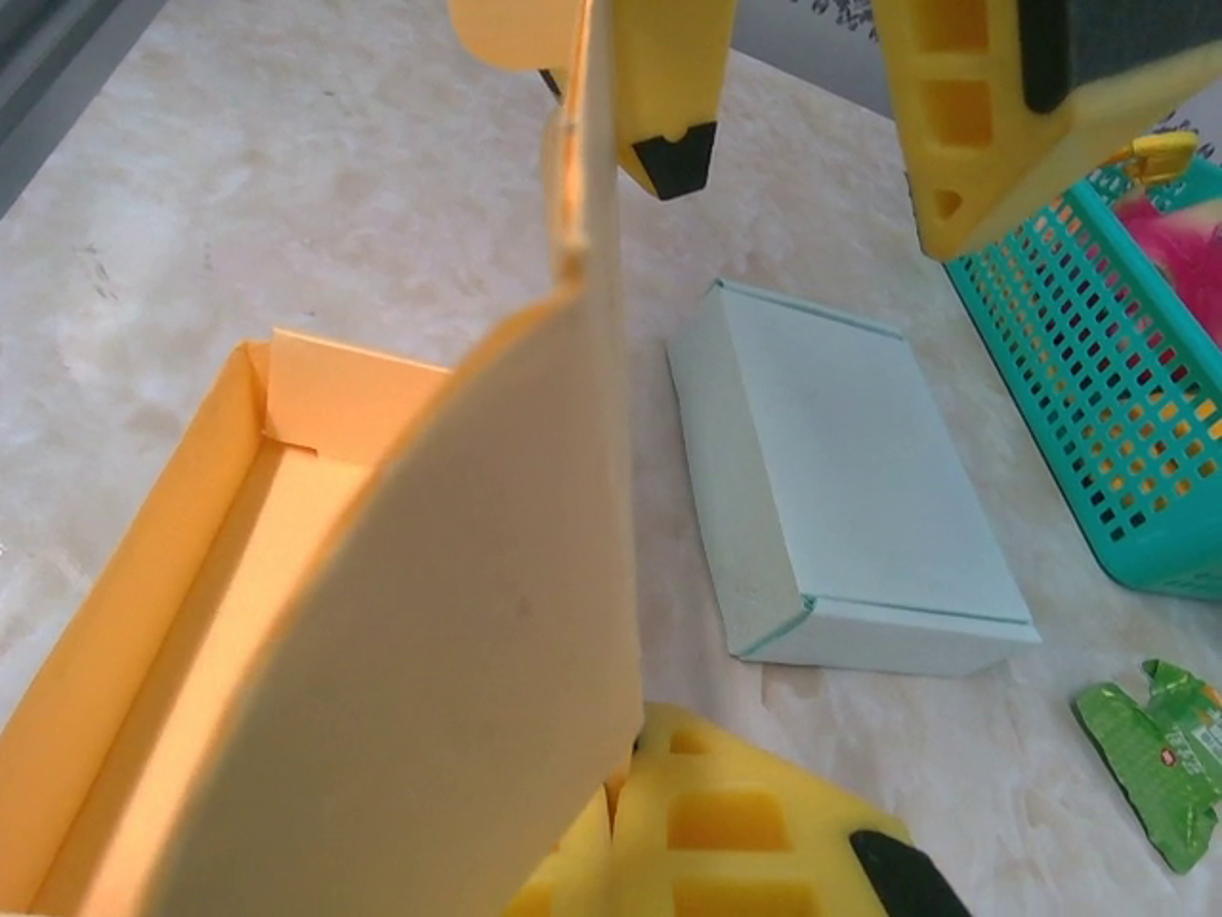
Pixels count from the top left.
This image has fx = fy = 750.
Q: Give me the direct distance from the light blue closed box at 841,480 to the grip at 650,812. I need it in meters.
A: 0.216 meters.
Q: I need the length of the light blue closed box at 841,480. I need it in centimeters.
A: 16.7 centimeters.
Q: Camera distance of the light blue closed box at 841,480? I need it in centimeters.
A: 26.6 centimeters.
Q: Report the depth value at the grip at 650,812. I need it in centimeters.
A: 6.6 centimeters.
